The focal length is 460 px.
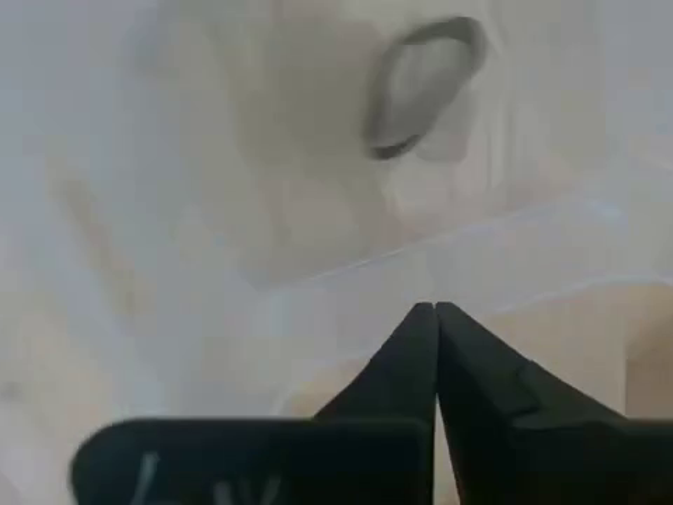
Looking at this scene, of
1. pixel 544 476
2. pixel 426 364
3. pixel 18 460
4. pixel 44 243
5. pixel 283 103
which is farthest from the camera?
pixel 18 460

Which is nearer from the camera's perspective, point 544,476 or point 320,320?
point 544,476

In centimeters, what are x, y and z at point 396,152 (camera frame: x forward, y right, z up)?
(18.1, 2.4, 4.0)

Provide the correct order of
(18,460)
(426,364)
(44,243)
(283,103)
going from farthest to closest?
1. (18,460)
2. (44,243)
3. (283,103)
4. (426,364)

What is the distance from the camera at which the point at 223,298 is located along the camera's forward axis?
20.9 cm

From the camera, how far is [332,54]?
167 mm

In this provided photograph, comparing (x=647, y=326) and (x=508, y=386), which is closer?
(x=508, y=386)

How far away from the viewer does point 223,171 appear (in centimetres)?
18.4

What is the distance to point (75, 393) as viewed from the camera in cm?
23.0

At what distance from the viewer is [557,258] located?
20.2 cm

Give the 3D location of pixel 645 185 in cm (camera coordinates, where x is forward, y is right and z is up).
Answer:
(18.8, 13.6, 2.9)

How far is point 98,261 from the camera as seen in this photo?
202 mm

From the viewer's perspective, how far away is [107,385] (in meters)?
0.23

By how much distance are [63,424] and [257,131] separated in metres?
0.18

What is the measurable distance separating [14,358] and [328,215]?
0.16 m

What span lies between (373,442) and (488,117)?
0.17 metres

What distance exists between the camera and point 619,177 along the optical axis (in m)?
0.19

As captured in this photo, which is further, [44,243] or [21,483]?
[21,483]

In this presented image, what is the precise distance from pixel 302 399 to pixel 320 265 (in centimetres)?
7.6

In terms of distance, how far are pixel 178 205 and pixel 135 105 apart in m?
0.04

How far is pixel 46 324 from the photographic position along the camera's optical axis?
0.21m

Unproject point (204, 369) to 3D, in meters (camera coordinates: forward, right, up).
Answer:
(0.225, -0.063, -0.056)

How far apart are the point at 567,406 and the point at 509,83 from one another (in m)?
0.15
